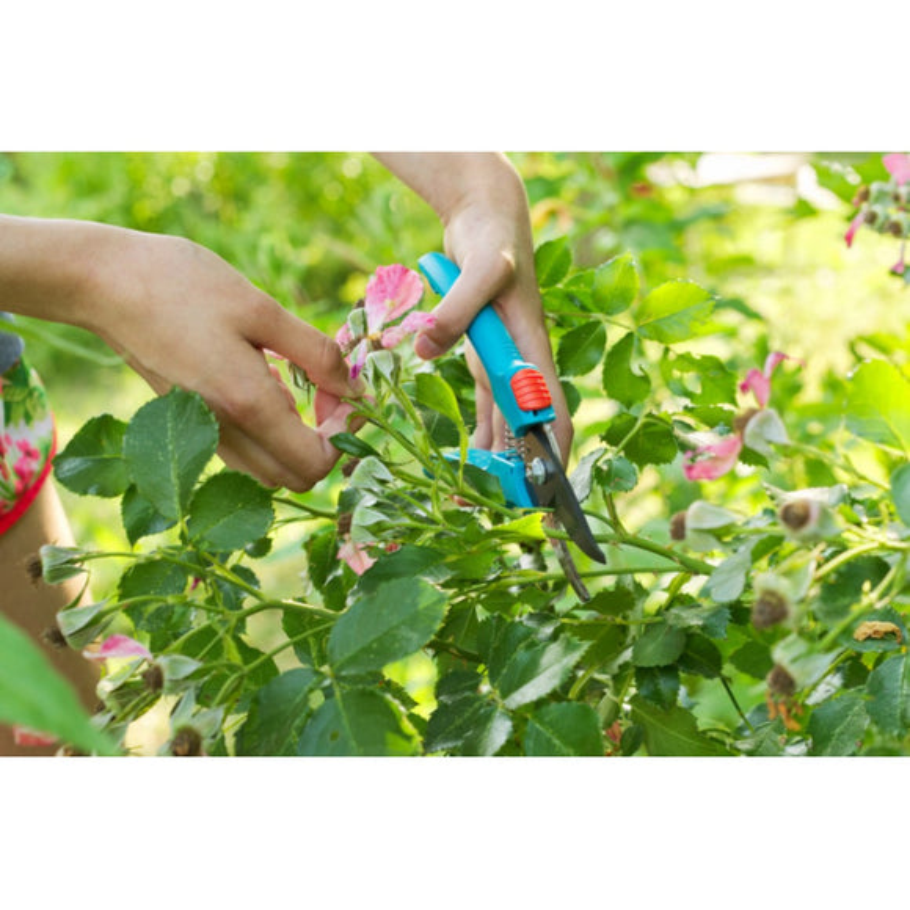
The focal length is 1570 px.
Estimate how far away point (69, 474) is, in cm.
73.9
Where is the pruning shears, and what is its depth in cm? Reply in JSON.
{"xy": [526, 429], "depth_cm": 76.8}
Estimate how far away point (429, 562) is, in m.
0.667
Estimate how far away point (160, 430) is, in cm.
68.7
